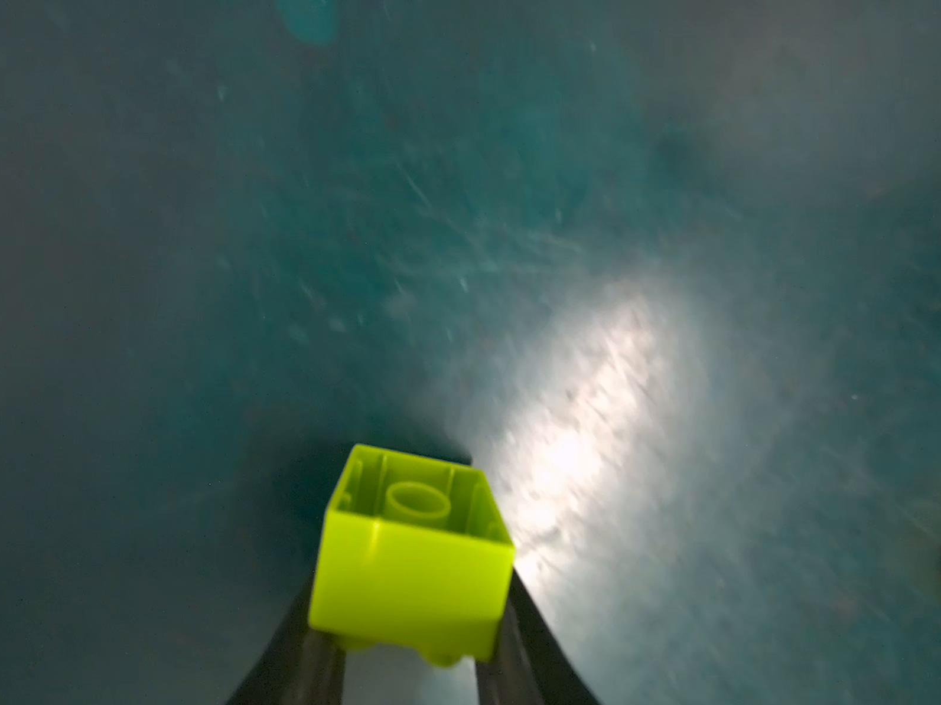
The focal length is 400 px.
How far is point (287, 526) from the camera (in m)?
0.091
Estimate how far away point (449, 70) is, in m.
0.088
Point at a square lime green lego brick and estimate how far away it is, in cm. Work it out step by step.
Pixel: (416, 544)
Opposite edges: (321, 539), (510, 576)
Apparent size = sqrt((510 - 321)^2 + (576 - 539)^2) = 193 px
Real size: about 3.1 cm
Depth = focal length * real size / apparent size = 400 * 3.1 / 193 = 6.4 cm
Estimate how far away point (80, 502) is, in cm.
8.6
